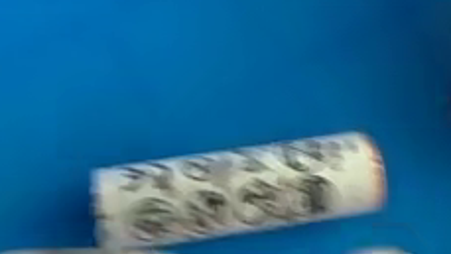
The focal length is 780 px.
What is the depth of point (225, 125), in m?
0.142
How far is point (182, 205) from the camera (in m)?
0.128
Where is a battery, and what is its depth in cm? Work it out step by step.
Pixel: (237, 188)
Endpoints: (92, 212), (385, 170)
Size in pixels = sqrt((385 - 92)^2 + (212 - 170)^2) = 296 px
True size: about 4.9 cm
Depth = focal length * true size / size in pixels = 780 * 4.9 / 296 = 12.9 cm
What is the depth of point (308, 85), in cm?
14.5
